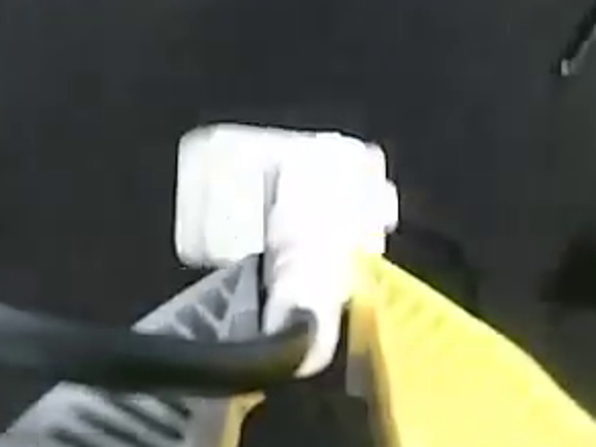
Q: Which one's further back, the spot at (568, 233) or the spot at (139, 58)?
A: The spot at (568, 233)
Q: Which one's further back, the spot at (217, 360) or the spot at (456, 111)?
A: The spot at (456, 111)
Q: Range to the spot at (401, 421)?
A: 9.8 centimeters
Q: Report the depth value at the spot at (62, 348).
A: 8.9 centimeters
